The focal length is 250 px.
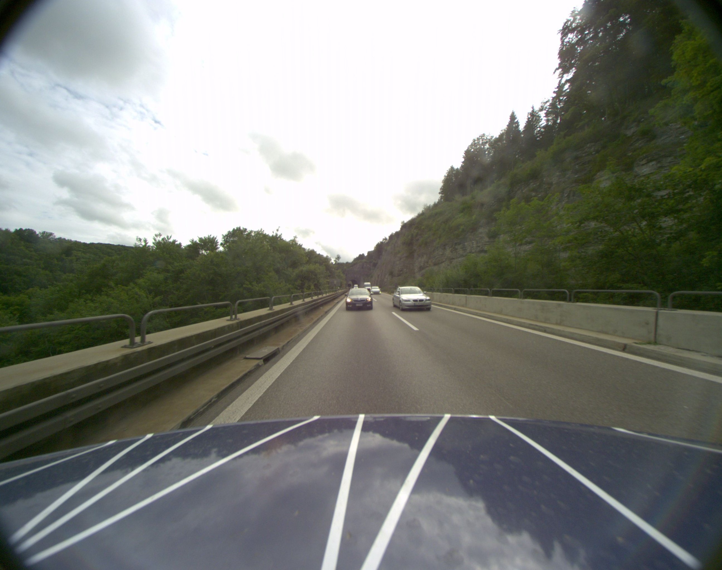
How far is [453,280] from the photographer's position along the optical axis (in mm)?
27663

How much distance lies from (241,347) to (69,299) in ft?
133

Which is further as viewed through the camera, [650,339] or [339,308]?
[339,308]

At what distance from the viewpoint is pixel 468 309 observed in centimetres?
1455

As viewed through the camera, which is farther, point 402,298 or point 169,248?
point 169,248

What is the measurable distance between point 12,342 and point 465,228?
65.0 meters

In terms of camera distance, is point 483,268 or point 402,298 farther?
point 483,268

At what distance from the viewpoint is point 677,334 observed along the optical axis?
500 cm

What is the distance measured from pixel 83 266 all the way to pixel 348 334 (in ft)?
149

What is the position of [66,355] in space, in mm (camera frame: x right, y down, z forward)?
(-30854, 7103, 26456)

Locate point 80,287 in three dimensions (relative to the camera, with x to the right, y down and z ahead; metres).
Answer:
(-36.88, -0.04, 33.16)

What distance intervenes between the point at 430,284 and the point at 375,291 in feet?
51.2

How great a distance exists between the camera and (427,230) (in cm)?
7231

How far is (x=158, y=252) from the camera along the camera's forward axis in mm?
35492

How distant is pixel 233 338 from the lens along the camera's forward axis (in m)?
5.13

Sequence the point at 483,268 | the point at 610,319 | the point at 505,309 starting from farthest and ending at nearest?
the point at 483,268 → the point at 505,309 → the point at 610,319

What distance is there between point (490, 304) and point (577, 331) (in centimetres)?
495

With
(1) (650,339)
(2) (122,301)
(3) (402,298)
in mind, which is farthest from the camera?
(2) (122,301)

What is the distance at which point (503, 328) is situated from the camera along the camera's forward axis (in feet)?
30.4

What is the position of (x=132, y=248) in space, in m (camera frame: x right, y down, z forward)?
(-33.61, -5.67, 37.04)

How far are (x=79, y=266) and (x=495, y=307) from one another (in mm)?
50139

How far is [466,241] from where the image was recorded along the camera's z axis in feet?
171

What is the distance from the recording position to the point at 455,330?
9124 mm
